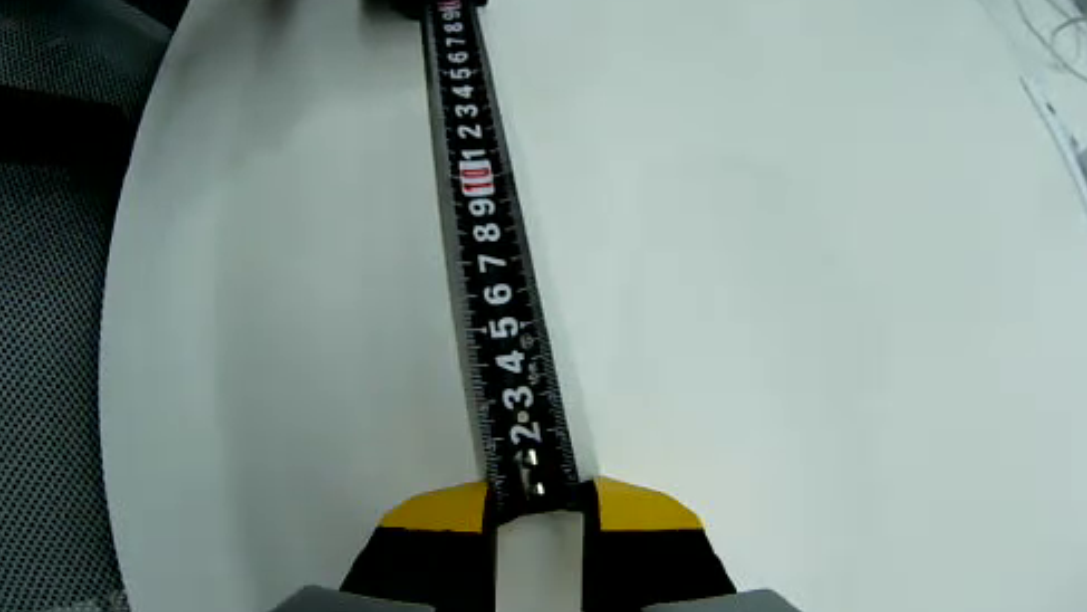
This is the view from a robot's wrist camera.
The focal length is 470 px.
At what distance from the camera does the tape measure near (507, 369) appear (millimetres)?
118
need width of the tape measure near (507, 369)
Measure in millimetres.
23
